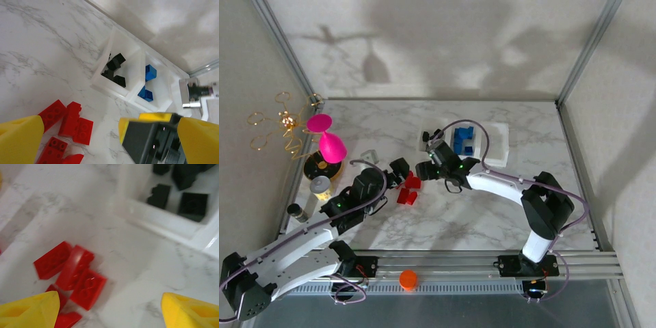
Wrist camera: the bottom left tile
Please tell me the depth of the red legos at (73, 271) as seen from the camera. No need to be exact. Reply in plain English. The image puts the red legos at (73, 271) at a depth of 0.18 m.
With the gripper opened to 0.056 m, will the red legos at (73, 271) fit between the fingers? Yes
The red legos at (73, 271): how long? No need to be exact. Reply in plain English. Tip to tip, the red legos at (73, 271) measures about 0.06 m.
